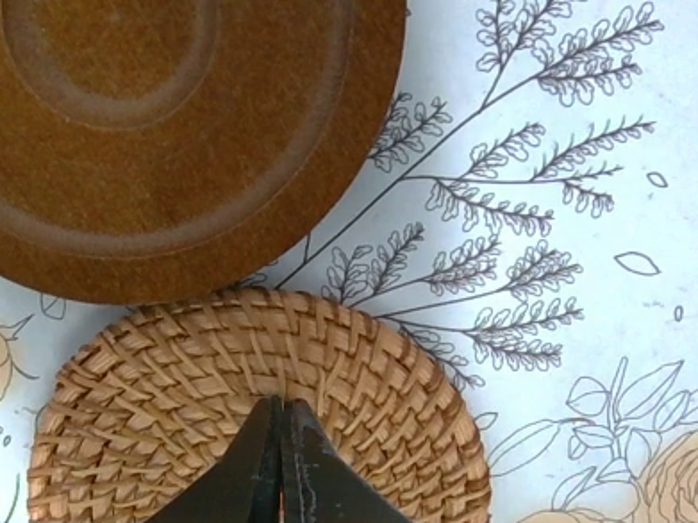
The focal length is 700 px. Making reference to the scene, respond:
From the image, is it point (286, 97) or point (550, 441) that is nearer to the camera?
point (286, 97)

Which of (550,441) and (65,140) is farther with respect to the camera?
(550,441)

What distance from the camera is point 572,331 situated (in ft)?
0.51

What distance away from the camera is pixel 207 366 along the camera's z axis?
14.7 cm

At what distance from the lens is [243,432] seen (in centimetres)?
11.8

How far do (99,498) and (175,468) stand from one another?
0.065ft

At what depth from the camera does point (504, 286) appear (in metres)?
0.15

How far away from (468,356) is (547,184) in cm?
4.0

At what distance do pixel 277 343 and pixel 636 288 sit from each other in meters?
0.08

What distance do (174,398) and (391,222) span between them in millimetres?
61

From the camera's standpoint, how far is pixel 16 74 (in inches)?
5.27

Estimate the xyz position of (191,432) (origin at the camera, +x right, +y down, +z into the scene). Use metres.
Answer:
(-0.035, 0.038, 0.150)

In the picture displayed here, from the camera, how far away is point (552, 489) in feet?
0.53

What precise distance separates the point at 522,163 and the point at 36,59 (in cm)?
9.9

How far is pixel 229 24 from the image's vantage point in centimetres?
13.5

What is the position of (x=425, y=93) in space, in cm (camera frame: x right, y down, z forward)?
(1.5, -3.3, 14.6)

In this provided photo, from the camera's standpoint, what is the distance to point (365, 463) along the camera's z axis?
154 mm

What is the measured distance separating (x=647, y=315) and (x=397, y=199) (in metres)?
0.06

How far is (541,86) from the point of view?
14.7 cm

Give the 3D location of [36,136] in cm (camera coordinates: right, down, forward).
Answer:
(-6.1, -2.5, 13.5)
